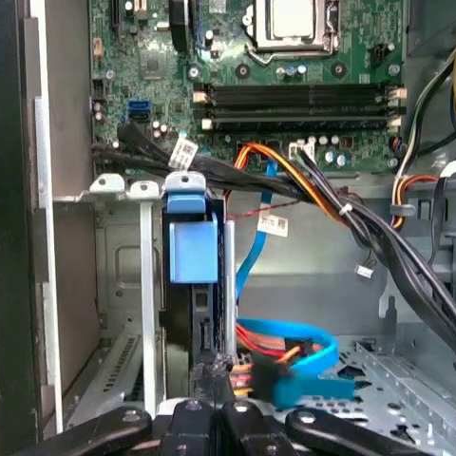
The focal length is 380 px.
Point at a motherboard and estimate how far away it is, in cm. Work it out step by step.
Position in the image: (221, 73)
Opposite edges: (92, 86), (401, 86)
Apparent span = 401 - 92 = 309 px
Real span ≈ 23.5 cm
Distance from the camera = focal length * real span / apparent span = 380 * 23.5 / 309 = 28.9 cm
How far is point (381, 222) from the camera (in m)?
0.24
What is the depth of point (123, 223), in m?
0.32
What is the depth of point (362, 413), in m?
0.22
